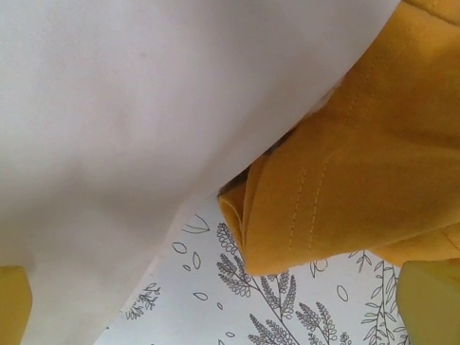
[request] Sorting detections by x descending, would the fabric near [394, 172] come before or after an object sitting exactly at the image centre?
[reply] Before.
[request] Placing a thin print of this photo face down on a lightbox and looking down through the paper, which side would the fabric near [394, 172] appear on: left or right?
[reply] Left.
